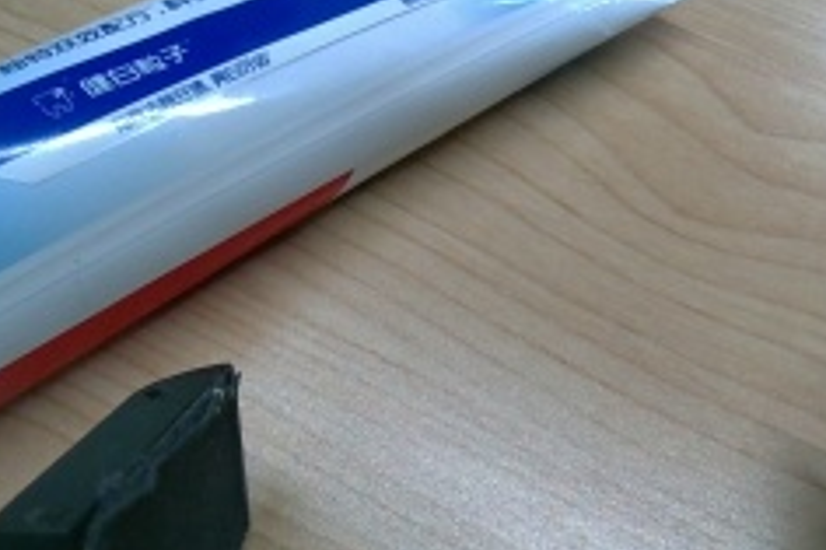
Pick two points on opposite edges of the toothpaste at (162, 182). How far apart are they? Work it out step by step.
True span ≈ 3.7 cm
Opposite edges: (73, 33), (215, 270)
Apparent span = √((215 - 73)² + (270 - 33)²) = 276 px
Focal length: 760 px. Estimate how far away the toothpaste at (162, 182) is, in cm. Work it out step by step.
Distance = focal length × true span / apparent span = 760 × 3.7 / 276 = 10.2 cm
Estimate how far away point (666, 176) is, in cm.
13.2
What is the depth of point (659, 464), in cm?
10.8
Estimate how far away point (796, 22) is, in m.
0.151
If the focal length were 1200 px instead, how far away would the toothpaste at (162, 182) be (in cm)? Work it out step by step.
Distance = focal length × true span / apparent span = 1200 × 3.7 / 276 = 16.1 cm
